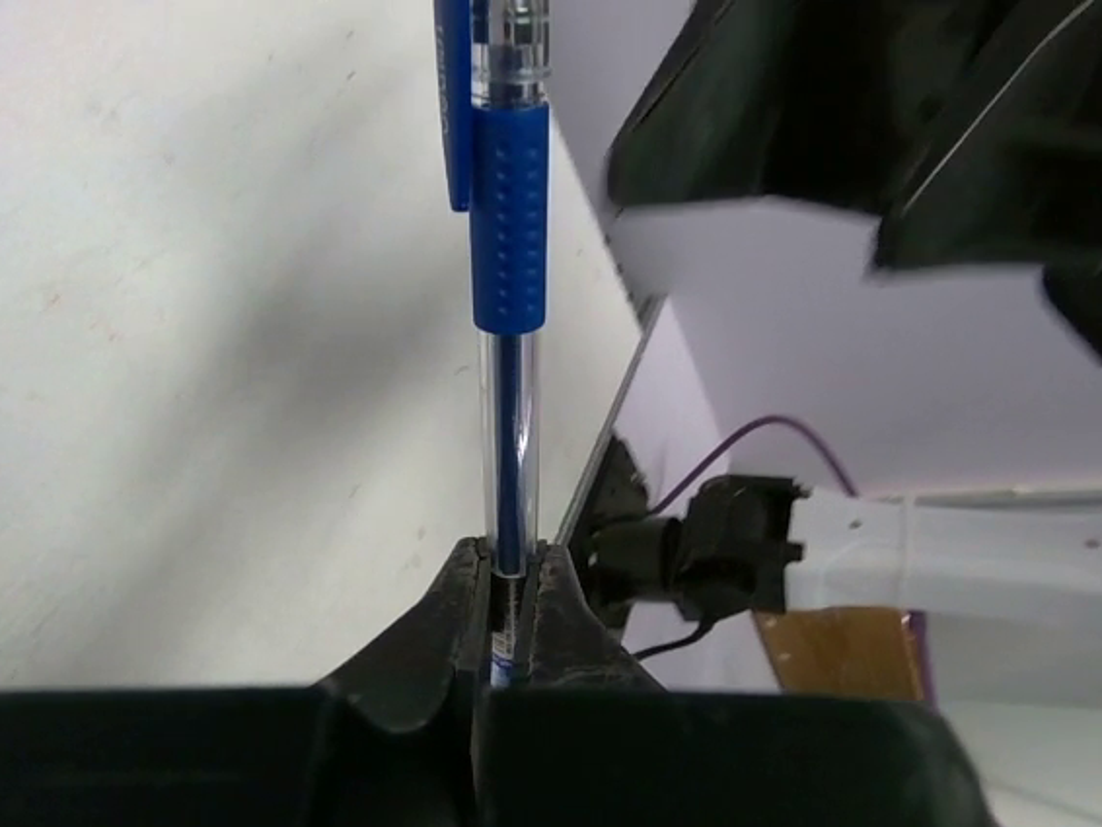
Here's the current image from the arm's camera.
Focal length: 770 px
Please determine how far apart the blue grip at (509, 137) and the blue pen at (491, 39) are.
1.0 cm
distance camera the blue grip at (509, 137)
8.9 cm
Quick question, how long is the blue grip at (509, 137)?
2.8 cm
